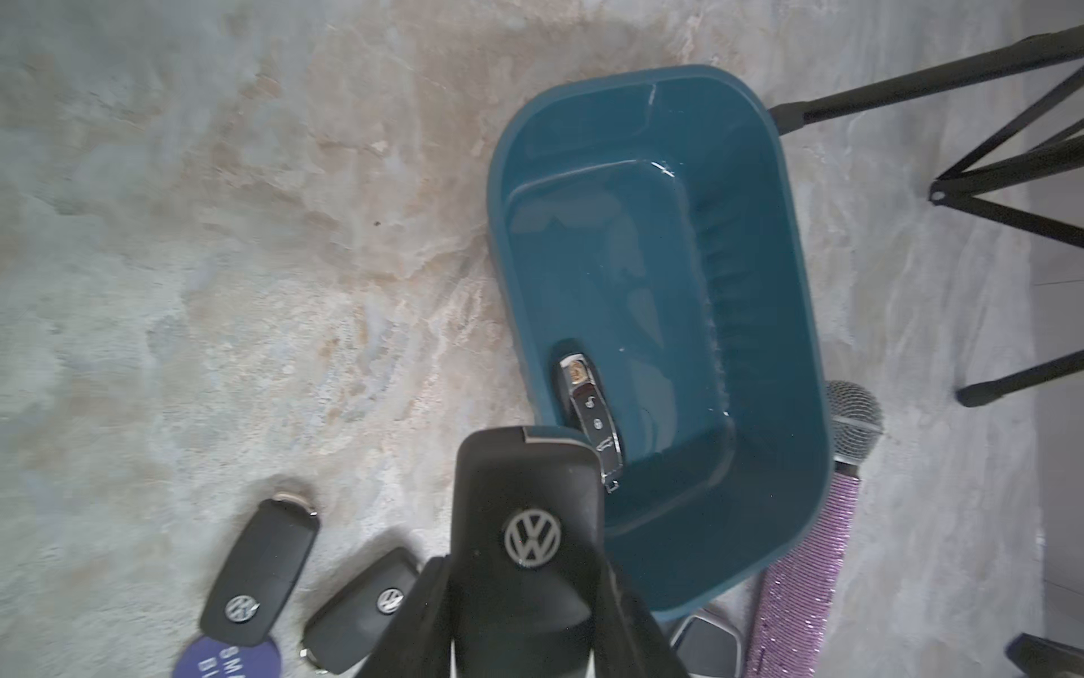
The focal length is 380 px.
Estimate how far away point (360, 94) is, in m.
0.197
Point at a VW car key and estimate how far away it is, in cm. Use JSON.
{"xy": [265, 561], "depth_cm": 18.1}
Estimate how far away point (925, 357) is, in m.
0.328
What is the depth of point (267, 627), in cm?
18.3
